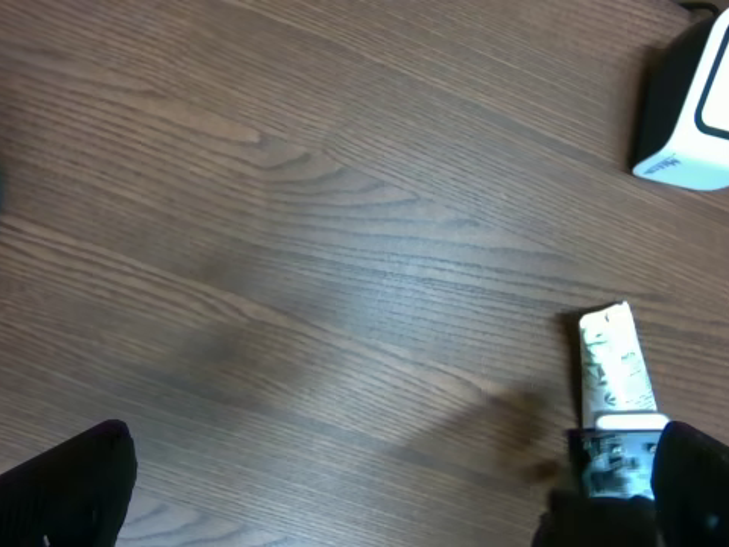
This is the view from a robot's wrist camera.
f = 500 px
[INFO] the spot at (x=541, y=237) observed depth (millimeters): 408
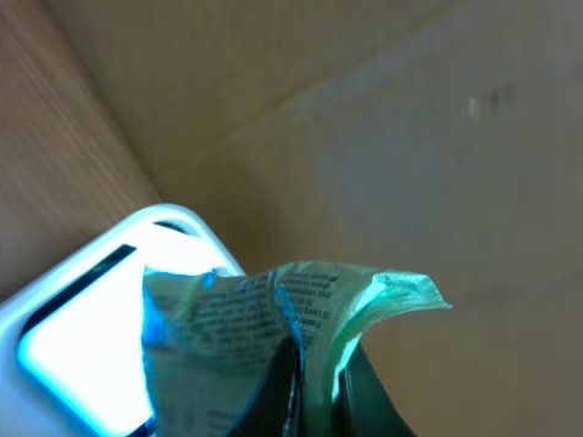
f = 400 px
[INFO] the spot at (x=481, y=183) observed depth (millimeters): 189
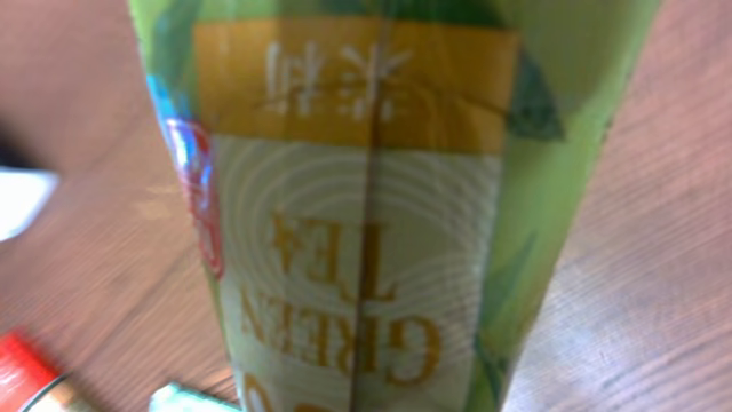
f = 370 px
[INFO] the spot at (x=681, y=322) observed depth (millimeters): 261
